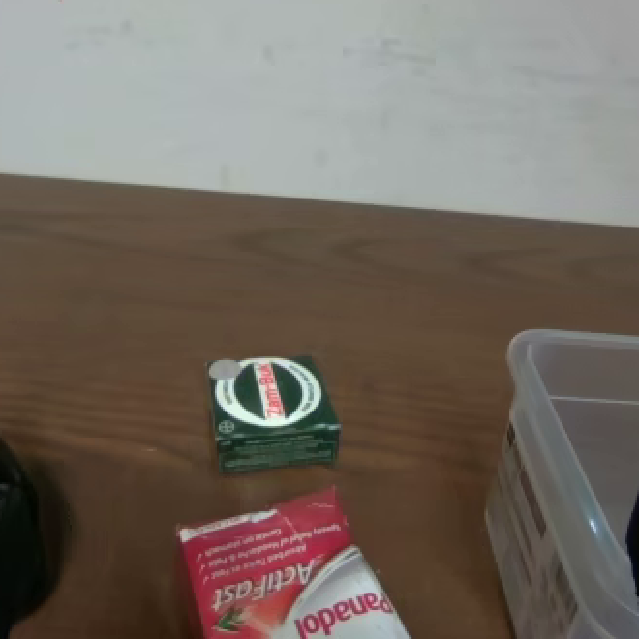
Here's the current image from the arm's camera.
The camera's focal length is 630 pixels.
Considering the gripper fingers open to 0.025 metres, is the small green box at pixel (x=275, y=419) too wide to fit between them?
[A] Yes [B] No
A
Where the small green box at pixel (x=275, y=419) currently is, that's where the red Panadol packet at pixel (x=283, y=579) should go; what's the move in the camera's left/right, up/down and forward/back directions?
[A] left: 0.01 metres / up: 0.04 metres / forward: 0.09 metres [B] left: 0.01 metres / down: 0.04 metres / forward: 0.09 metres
A
